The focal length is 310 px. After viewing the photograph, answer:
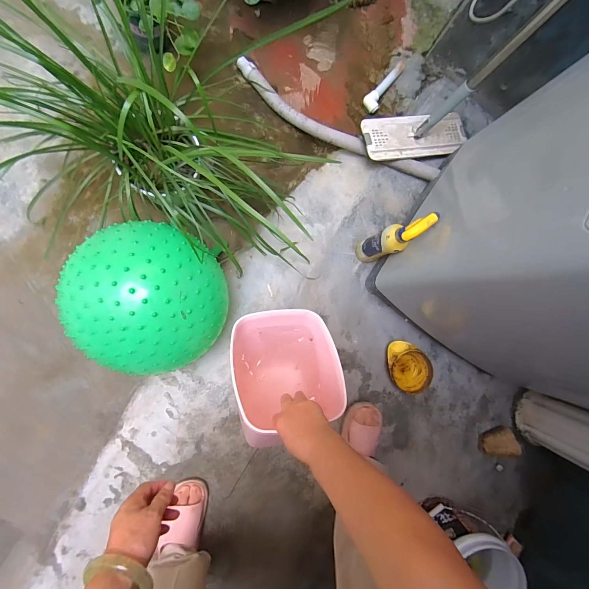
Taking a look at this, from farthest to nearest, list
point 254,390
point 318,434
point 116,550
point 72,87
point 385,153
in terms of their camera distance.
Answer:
point 385,153, point 254,390, point 72,87, point 318,434, point 116,550

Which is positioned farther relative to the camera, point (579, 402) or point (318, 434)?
point (579, 402)

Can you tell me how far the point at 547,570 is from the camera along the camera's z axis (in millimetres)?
916

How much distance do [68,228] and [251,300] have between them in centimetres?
48.6

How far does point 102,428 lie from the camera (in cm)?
77.4

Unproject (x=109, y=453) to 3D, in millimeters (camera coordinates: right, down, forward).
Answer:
(-464, 399, 772)

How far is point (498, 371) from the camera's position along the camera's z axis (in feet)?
3.354

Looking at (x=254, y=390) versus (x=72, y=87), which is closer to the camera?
(x=72, y=87)

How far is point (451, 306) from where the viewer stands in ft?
2.788

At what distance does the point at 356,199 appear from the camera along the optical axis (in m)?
0.876

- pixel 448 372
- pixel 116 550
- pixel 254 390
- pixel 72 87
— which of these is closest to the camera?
pixel 116 550

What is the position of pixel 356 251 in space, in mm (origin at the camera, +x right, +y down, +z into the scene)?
(174, -120, 863)

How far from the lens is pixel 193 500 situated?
2.471 feet

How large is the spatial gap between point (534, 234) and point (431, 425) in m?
0.614

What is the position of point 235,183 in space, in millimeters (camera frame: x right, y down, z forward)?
(-134, -252, 701)

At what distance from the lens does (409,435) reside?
2.925 ft

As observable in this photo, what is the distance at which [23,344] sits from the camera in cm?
74.6

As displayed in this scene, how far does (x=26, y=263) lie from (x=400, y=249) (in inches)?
35.52

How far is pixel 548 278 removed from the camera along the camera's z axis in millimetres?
845

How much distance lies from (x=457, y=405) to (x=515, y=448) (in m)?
0.173

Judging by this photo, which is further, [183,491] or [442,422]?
[442,422]

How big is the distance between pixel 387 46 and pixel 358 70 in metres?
0.126

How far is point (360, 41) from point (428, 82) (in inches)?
9.69
